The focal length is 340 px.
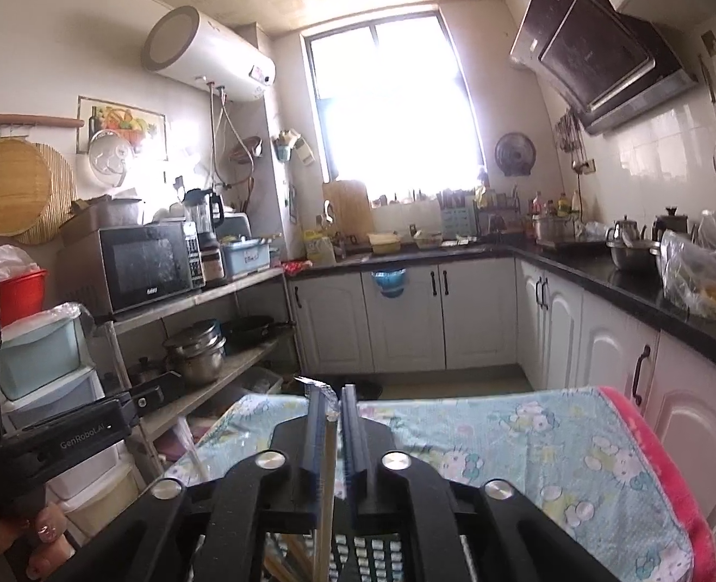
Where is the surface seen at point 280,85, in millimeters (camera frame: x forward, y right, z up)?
(2237, -572, 1641)

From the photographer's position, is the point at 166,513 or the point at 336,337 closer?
the point at 166,513

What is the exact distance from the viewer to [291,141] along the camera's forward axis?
7.039 ft

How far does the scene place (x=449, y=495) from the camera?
6.2 cm

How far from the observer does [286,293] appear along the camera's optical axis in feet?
6.071

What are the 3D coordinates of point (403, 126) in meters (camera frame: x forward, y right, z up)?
(2.209, 0.348, 1.196)

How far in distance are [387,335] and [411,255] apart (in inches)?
17.95

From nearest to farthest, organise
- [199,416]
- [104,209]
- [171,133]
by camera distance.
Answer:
1. [104,209]
2. [199,416]
3. [171,133]

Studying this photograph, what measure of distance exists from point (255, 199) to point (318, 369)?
3.870ft

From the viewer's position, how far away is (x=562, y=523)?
25.9cm

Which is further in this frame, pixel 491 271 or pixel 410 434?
pixel 491 271

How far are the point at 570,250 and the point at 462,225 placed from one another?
1.086m

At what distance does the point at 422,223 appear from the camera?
7.276 feet

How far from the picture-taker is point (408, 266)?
1731 mm

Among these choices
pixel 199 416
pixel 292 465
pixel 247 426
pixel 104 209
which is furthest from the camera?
pixel 199 416

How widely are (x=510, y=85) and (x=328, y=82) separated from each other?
1.383 meters

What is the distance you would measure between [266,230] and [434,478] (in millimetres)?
2185

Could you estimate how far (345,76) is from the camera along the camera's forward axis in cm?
224.4

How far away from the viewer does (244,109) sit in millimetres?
1981

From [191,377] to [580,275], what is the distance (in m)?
1.364

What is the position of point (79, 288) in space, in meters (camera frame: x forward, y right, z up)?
(0.790, -0.880, 0.027)

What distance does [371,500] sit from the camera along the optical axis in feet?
0.212
